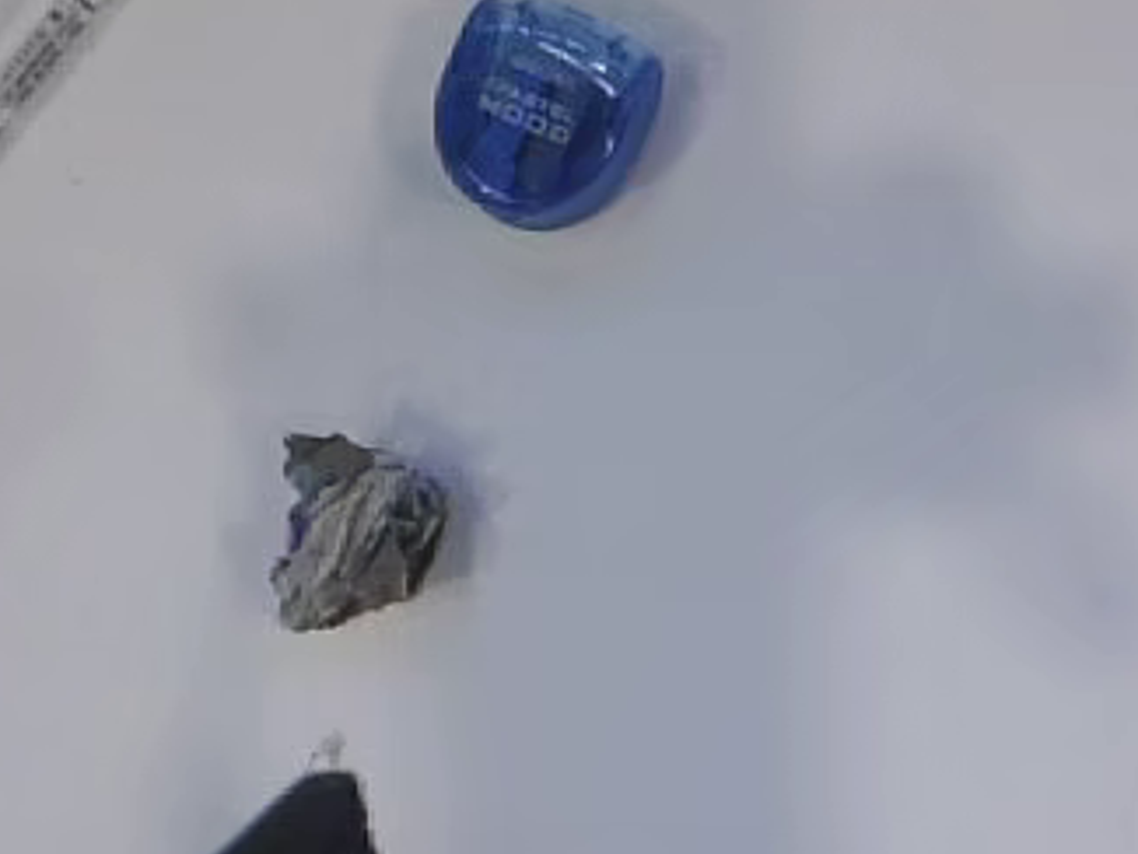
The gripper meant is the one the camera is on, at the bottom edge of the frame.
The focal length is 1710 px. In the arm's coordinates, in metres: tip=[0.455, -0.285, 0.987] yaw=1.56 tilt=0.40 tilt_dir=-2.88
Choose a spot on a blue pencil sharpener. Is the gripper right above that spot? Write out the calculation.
Blue pencil sharpener: at (544, 110)
Spot straight below the gripper: (860, 552)
Gap right in the picture ~ -0.056 m
Gap up in the picture ~ 0.079 m
Picture right, in the arm's axes = (cos(yaw), sin(yaw)) = (cos(1.56), sin(1.56)) = (0.011, 1.000)
Picture up, in the arm's axes = (-sin(yaw), cos(yaw)) = (-1.000, 0.011)
Move = gap right * picture right + gap up * picture up = -0.056 * (0.011, 1.000) + 0.079 * (-1.000, 0.011) = (-0.080, -0.055) m
Goal = tip + move = (0.455, -0.285) + (-0.080, -0.055) = (0.375, -0.340) m
Distance to move = sqrt((-0.080)**2 + (-0.055)**2) = 0.097 m
Lined up (within 0.02 m)? 0.097 >= 0.02, so no
